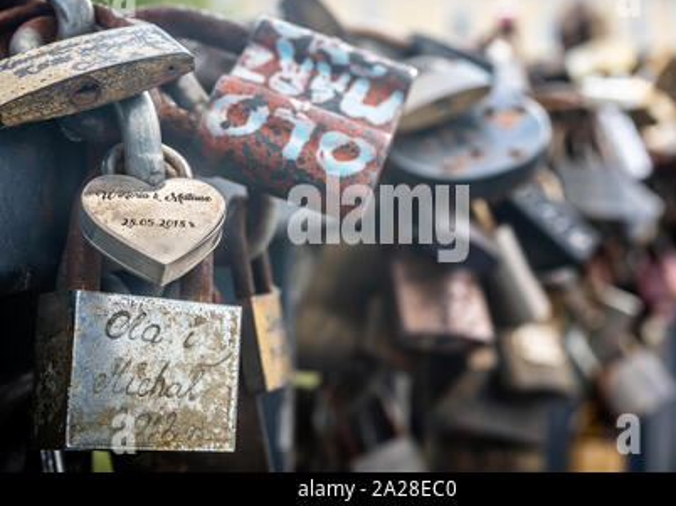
| farthest of the copper colored lock near (258, 315) and the rusty padlock near (132, 367) | the copper colored lock |
| farther from viewpoint point (126, 167) vs point (451, 155) | point (451, 155) |
| Euclidean the rusty padlock near (132, 367)–the heart-shaped padlock near (152, 219) | 3.8 centimeters |
| true distance the copper colored lock near (258, 315) to point (135, 103) | 7.6 centimeters |
| the heart-shaped padlock near (152, 219) observed depth | 27.9 centimeters |
| 3D dist point (126, 167) to point (451, 155) | 16.4 centimeters |
